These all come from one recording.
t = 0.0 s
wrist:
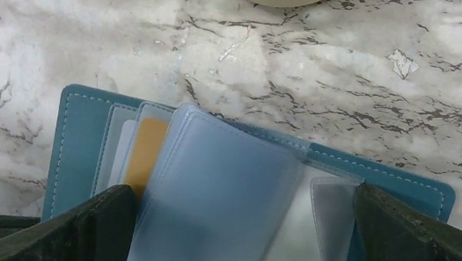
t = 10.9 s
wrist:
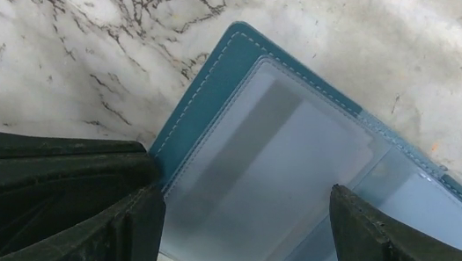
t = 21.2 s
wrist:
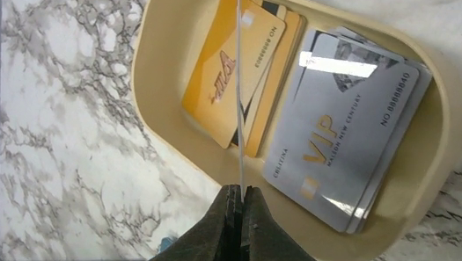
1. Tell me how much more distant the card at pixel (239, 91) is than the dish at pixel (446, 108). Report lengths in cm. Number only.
10.8
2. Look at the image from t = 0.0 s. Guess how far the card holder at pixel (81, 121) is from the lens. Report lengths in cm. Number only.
15.2
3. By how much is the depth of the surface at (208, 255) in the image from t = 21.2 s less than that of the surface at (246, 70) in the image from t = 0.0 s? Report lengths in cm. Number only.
8.8
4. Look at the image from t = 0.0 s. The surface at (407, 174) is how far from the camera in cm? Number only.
13.7
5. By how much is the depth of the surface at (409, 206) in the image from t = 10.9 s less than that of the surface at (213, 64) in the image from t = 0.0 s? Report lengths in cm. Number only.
2.6
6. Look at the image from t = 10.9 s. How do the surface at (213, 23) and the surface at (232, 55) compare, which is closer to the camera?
surface at (232, 55)
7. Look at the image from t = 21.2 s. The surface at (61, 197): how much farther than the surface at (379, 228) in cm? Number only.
26.6
